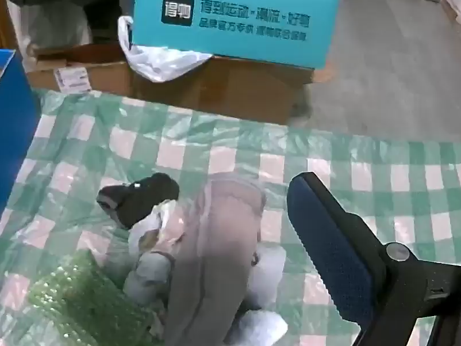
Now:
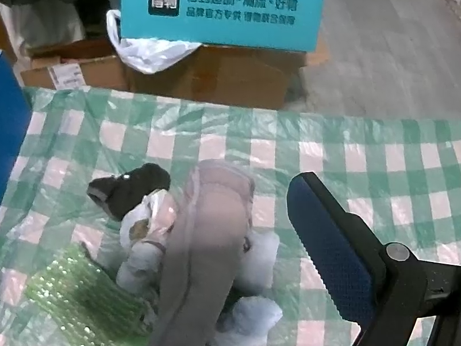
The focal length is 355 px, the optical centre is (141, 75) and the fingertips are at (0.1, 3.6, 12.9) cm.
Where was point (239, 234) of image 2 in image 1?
[250, 247]
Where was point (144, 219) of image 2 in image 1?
[155, 229]
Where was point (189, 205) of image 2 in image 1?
[201, 217]
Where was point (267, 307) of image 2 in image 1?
[271, 321]
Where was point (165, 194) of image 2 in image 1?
[175, 204]
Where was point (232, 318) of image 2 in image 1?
[238, 330]
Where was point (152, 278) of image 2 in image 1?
[160, 288]
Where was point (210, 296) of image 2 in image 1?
[222, 307]
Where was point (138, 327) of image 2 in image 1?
[144, 338]
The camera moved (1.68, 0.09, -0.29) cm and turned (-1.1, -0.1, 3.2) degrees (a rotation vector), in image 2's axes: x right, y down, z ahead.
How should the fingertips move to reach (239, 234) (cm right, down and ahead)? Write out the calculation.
Same point in image 1: (250, 247)
Lens distortion: too large to triangulate
Estimated depth: about 24.5 cm
Right of the camera: about 7.6 cm
Down from the camera: about 12.1 cm
Offset = (right, down, depth) - fingertips = (7.6, 12.1, 24.5) - (0.1, 3.6, 12.9) = (7.5, 8.5, 11.6) cm
Is that point where the fingertips would close? no
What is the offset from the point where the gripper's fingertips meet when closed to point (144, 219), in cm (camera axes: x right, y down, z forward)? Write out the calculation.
Same point in image 1: (155, 229)
Lens distortion: significant, but it mostly cancels in the depth
Corrected for the turn = (155, 229) rotated by (1.1, 0.1, -3.2) degrees = (164, 220)
Parallax in x = 164 - 144 = 20 px
Pixels from centre = 164 - 141 = 23 px
Depth = (focal length * move right - pixels from centre * move ahead) / parallax = (355 * 1.68 - 23 * (-0.29)) / 20 = (596.4 - (-6.67)) / 20 = 603.07 / 20 = 30.2 cm
Right of the camera: about 0.3 cm
Down from the camera: about 12.8 cm
Offset = (right, down, depth) - fingertips = (0.3, 12.8, 30.2) - (0.1, 3.6, 12.9) = (0.2, 9.2, 17.3) cm
Is that point where the fingertips would close? no
